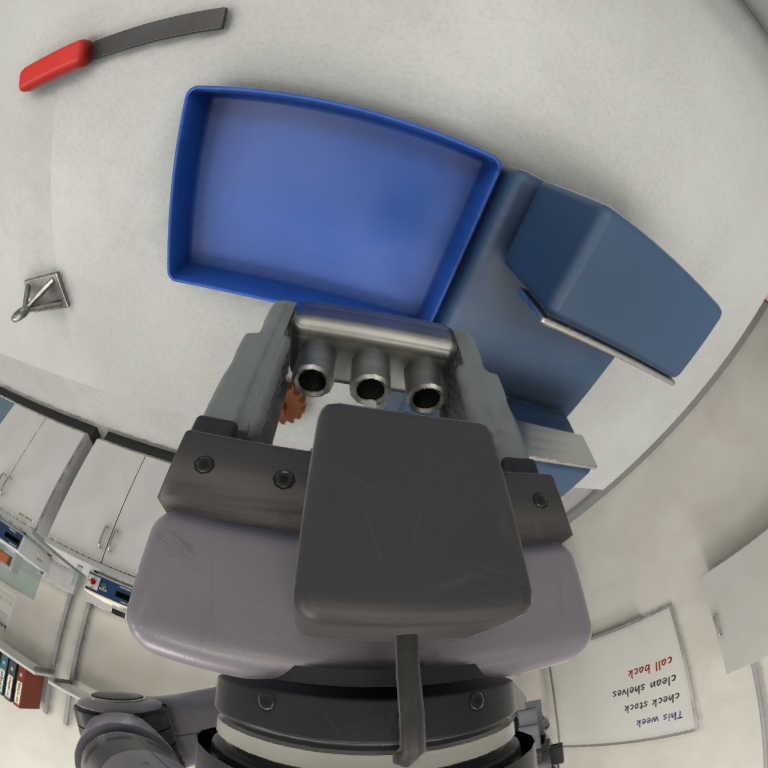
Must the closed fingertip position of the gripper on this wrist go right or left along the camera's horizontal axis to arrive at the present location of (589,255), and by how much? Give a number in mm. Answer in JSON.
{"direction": "right", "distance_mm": 94}

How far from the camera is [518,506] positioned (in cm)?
7.3

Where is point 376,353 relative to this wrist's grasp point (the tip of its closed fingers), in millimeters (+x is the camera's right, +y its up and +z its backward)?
(3, -8, 24)

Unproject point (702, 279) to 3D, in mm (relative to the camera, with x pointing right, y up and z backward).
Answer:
(336, 110, -235)

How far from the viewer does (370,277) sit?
249 millimetres

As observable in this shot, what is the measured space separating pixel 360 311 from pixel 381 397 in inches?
1.48

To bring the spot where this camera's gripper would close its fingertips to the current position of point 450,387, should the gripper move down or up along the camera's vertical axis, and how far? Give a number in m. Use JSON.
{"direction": "down", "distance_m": 0.022}

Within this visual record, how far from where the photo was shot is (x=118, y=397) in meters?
1.472

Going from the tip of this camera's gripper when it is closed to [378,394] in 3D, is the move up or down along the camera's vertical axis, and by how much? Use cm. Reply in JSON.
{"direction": "down", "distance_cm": 2.4}

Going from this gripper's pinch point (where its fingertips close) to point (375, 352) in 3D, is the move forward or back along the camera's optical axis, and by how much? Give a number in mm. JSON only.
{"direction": "back", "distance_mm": 24}

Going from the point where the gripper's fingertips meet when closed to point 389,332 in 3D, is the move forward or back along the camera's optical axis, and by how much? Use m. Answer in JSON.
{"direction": "back", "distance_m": 0.024}

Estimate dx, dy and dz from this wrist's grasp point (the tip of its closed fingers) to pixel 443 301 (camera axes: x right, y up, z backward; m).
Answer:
(0.048, 0.038, -0.076)

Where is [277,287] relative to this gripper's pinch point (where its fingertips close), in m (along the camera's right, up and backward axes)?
(-0.073, 0.052, -0.081)

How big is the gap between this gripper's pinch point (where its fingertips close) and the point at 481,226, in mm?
109

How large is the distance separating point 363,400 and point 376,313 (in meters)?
0.038

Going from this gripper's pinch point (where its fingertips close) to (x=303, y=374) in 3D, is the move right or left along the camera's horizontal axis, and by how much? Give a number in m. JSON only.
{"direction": "left", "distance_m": 0.026}

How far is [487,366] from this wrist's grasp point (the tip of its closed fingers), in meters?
0.123

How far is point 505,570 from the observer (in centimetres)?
3.8

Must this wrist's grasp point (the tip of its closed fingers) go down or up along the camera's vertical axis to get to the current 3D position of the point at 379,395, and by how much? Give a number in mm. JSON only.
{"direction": "down", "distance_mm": 25}

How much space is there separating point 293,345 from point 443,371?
0.064m
